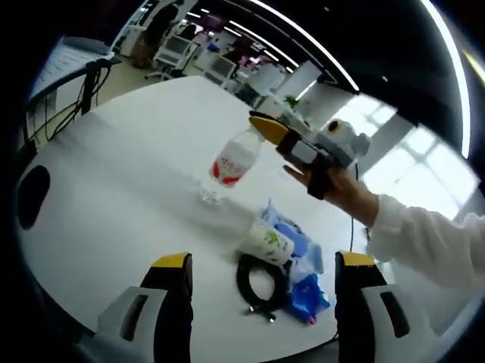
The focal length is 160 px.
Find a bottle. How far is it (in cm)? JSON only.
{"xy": [238, 155], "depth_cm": 22.6}
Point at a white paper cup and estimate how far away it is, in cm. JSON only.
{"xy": [263, 242], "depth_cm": 23.2}
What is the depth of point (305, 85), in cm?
465.6
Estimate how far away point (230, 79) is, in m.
2.24
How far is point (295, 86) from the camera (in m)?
4.71
